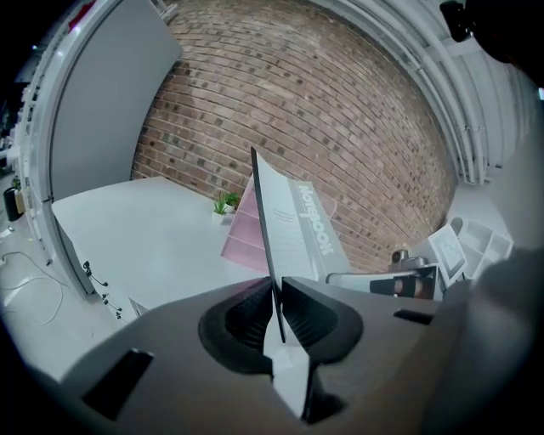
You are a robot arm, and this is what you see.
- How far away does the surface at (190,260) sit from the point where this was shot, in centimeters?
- 29 centimeters
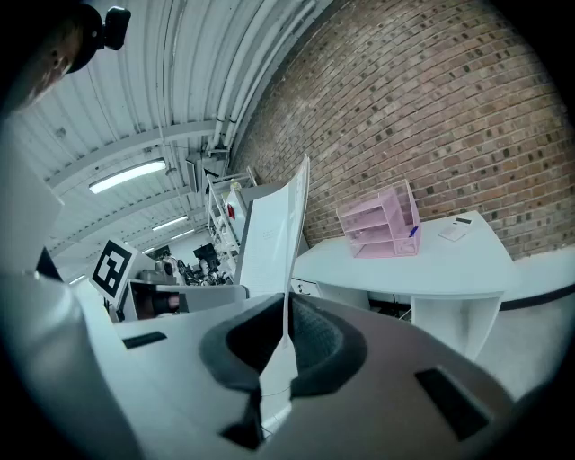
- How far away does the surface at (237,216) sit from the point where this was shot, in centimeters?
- 124 centimeters
